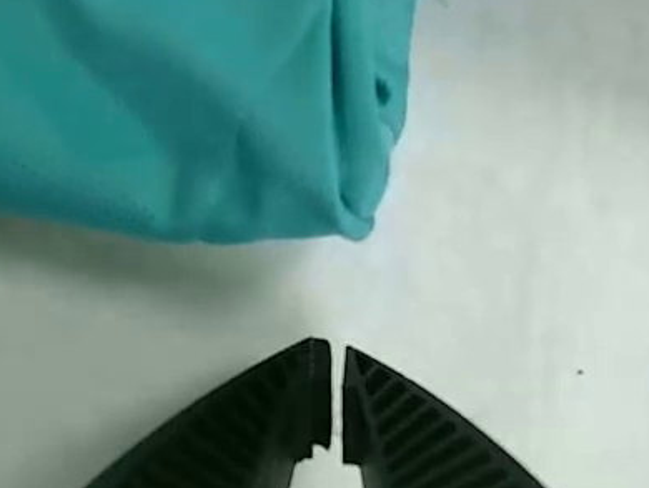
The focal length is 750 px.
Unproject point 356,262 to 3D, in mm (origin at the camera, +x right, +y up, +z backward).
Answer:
(6, -3, -136)

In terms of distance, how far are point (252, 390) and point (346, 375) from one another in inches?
0.65

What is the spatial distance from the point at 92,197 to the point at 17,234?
1.10 inches

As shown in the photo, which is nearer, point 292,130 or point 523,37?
point 292,130

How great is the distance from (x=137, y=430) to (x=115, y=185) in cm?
4.6

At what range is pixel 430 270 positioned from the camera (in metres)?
0.138

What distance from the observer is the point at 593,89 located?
0.143 meters

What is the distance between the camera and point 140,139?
0.361ft

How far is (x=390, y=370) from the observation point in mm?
120

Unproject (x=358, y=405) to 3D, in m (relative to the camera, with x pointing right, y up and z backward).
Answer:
(0.005, -0.025, -0.115)

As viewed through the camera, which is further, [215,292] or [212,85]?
[215,292]

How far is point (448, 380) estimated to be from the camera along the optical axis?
0.137m

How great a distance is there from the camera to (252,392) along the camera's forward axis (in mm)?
116

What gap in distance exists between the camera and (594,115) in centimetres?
14.3

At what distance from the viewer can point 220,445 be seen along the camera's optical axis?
0.339 ft
